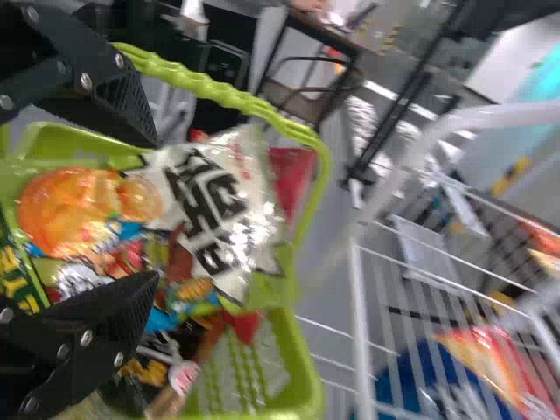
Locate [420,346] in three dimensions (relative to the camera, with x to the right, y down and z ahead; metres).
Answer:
(0.152, 0.155, 0.382)

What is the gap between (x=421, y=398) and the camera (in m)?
0.350

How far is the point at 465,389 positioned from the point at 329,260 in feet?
0.598

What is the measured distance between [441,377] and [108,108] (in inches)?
14.83

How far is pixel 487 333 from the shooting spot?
37.8cm

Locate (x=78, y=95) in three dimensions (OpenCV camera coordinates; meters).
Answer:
(-0.066, -0.036, 0.109)

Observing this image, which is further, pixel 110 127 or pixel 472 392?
pixel 472 392

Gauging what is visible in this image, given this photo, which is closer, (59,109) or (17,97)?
(17,97)

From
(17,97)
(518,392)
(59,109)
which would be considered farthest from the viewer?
(518,392)

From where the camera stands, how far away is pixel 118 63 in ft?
0.395

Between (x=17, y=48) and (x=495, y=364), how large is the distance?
1.429ft

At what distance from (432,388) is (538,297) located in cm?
18.1

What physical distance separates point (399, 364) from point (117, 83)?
1.300 ft

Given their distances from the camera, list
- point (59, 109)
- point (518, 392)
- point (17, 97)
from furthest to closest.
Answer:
point (518, 392) → point (59, 109) → point (17, 97)

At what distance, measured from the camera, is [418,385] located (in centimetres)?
35.9

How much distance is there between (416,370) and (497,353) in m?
0.086

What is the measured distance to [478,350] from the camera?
35.7cm

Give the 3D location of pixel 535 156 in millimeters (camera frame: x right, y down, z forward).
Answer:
(1360, -282, 1850)

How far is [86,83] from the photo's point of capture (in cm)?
10.7

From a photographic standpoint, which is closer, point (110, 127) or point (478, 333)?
point (110, 127)

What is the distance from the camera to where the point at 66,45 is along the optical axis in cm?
10.0

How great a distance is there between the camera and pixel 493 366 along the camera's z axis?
13.64 inches

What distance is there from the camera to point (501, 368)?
13.61 inches
